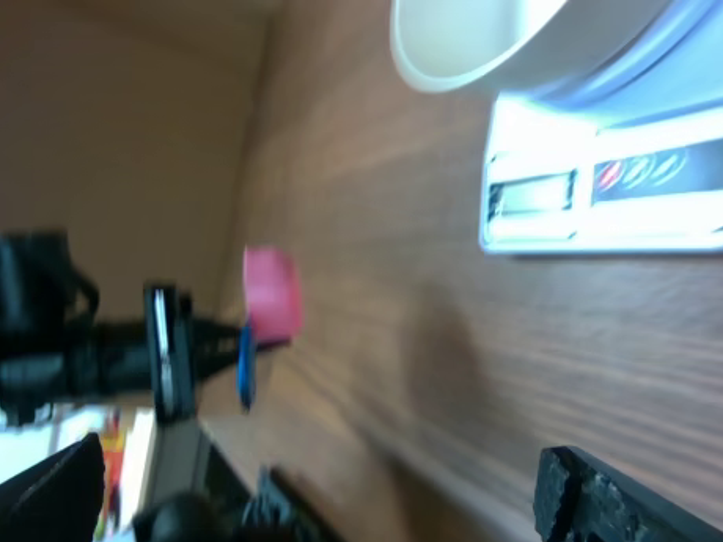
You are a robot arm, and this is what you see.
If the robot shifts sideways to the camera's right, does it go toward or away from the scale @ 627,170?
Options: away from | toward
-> toward
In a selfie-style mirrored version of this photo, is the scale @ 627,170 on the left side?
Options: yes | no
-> yes
